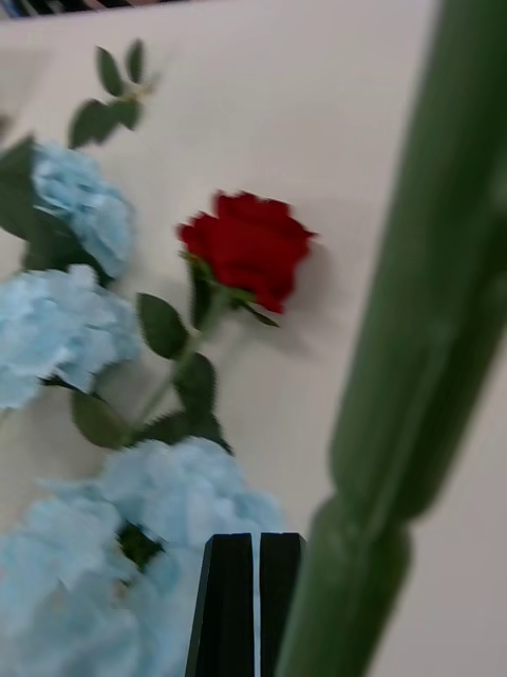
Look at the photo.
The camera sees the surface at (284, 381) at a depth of 0.283 meters.
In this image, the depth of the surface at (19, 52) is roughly 0.707 meters.
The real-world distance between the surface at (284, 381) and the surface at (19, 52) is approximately 0.792 meters.
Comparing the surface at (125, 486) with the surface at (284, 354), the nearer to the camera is the surface at (125, 486).
